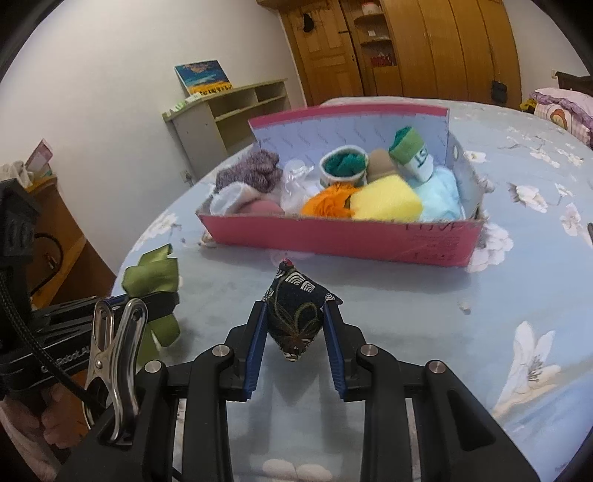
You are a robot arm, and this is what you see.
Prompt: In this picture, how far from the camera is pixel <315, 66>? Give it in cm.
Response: 250.7 centimetres

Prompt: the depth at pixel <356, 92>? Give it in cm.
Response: 255.3 centimetres

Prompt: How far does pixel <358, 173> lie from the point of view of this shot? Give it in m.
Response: 0.216 metres

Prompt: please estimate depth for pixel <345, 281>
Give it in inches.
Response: 7.2 inches

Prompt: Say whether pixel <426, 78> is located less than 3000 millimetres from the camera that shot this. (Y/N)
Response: Y

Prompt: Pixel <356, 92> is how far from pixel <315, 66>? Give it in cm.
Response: 73.4 centimetres

